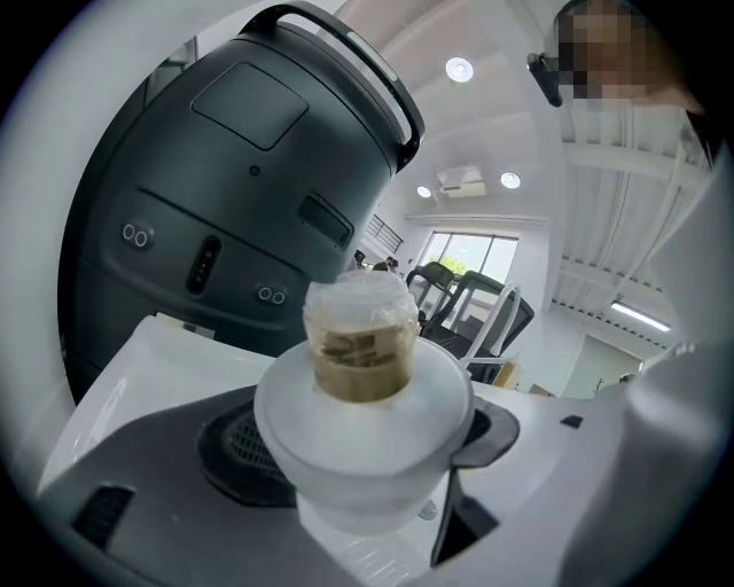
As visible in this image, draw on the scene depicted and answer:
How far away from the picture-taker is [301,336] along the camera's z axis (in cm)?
33.2

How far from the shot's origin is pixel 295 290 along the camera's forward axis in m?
0.285

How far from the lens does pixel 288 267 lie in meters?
0.263

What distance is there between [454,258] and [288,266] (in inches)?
245.76

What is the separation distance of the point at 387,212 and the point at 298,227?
21.917 feet

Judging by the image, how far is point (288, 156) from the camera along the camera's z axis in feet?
0.665

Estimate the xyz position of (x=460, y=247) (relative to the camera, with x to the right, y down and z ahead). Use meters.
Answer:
(3.330, -1.602, 5.427)

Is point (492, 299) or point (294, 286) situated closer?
point (294, 286)

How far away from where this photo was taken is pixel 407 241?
684.6cm

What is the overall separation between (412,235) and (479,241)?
2664 mm

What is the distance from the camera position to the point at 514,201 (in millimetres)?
3649

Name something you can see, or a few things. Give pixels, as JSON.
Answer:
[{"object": "bottle", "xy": [362, 424]}]

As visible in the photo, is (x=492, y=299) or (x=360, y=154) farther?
(x=492, y=299)

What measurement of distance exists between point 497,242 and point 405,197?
3.793 metres

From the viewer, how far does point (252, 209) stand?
20.2 centimetres

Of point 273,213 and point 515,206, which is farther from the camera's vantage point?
point 515,206

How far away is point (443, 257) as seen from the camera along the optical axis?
5.845 m

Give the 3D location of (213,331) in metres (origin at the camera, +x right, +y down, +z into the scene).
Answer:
(-0.228, 0.059, 0.213)
